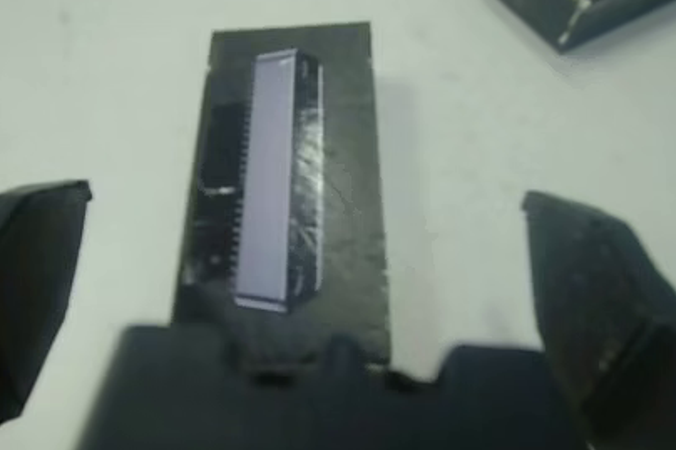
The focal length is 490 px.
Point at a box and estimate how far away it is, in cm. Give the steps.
Location: (285, 258)
Edges: (190, 204), (380, 194)
Span in pixels = sqrt((380 - 190)^2 + (204 - 194)^2) = 190 px
Actual span ≈ 5.1 cm
Distance from the camera = focal length * actual span / span in pixels = 490 * 5.1 / 190 = 13.2 cm
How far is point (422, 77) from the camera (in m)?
0.18
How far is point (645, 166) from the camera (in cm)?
15.4
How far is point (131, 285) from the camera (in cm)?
15.0
